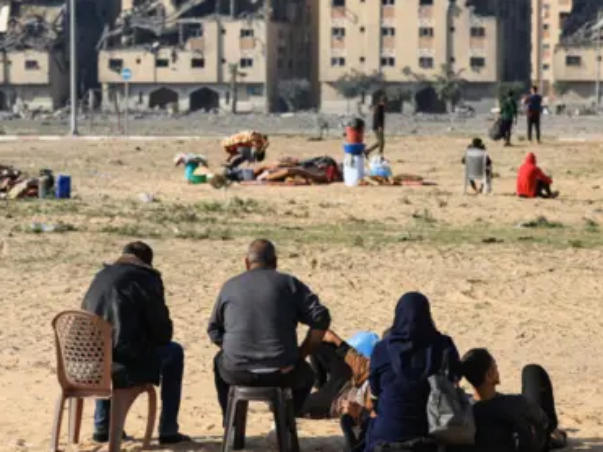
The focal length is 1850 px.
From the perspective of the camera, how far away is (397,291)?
19.7 m

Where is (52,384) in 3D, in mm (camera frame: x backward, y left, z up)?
(-14128, 1900, -1211)

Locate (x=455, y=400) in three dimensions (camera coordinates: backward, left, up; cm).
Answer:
(-1059, -88, -100)

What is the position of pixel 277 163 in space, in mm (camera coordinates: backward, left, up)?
(-36948, 487, 1250)

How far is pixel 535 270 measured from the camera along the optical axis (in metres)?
21.5

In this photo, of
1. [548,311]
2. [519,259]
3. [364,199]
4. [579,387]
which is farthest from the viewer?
[364,199]

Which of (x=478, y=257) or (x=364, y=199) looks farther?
(x=364, y=199)

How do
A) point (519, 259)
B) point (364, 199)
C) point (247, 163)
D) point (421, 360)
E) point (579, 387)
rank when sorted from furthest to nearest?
point (247, 163) > point (364, 199) > point (519, 259) > point (579, 387) > point (421, 360)

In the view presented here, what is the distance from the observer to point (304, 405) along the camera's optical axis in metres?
12.7

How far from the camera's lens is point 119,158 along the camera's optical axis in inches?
1892

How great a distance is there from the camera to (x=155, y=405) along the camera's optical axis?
1160cm

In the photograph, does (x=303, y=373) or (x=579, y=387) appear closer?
(x=303, y=373)

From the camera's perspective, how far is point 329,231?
86.5ft

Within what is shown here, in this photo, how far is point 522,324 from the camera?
17.4 metres

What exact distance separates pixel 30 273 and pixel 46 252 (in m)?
2.10

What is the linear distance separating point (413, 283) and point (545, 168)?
76.7 feet

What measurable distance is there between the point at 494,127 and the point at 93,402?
137 ft

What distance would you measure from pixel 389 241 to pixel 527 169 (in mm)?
8637

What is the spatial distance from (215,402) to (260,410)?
461 millimetres

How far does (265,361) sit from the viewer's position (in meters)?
11.3

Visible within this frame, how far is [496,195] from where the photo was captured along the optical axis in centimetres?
3326

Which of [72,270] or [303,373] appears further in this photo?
[72,270]

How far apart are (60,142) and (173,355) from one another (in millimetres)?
48540
